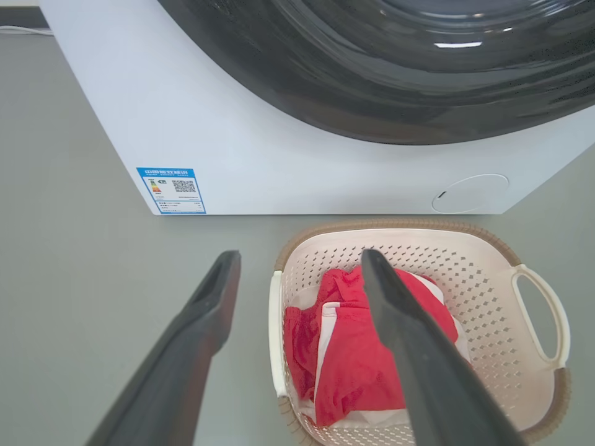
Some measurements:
<question>Work out how far the spot at (270, 202) is from the camera's viewpoint. (in mm) Just the number.</question>
<answer>475</answer>
<question>Which is at a greater distance from the camera, the spot at (167, 246) or the spot at (233, 414)?</question>
<answer>spot at (167, 246)</answer>
<question>Of the spot at (116, 131) and the spot at (148, 321), which one is farther from the camera?</question>
<answer>spot at (148, 321)</answer>
<question>What's the range from the camera to the spot at (246, 347)? (in mm) Just the number.</question>
<answer>412</answer>
